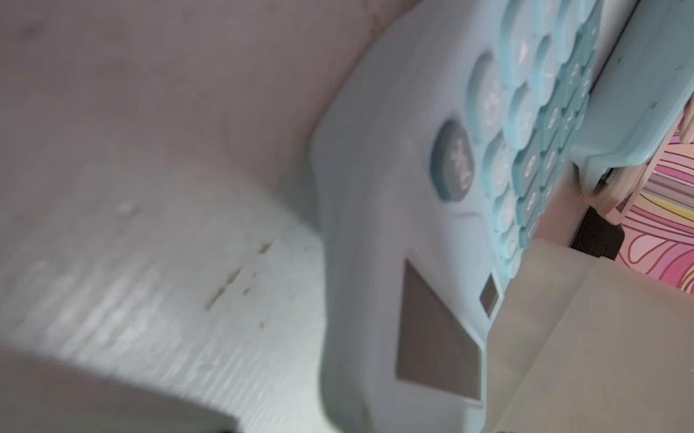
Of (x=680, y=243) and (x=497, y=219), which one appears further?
(x=680, y=243)

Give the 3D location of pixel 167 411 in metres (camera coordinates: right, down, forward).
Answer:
(-0.037, 0.039, 0.078)

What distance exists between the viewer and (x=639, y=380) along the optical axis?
0.505 ft

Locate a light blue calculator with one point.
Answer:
(403, 269)

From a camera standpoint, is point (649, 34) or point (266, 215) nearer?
point (266, 215)

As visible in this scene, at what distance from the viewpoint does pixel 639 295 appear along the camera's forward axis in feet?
0.551

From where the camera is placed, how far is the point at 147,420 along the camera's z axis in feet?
0.248

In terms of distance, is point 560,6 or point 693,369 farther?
point 693,369

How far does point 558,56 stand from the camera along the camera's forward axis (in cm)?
9.6

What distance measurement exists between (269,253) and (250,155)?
2.1cm

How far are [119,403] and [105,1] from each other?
61 millimetres

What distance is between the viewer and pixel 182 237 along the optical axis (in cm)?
6.5

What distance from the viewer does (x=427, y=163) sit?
6.1cm

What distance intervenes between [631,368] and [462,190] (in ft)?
0.537

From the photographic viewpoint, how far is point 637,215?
712mm

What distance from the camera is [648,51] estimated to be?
0.164 metres

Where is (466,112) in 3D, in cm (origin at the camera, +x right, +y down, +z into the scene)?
(2.2, -1.8, 6.5)

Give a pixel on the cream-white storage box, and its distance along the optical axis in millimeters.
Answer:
(625,409), 152 millimeters

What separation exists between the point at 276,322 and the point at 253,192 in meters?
0.035
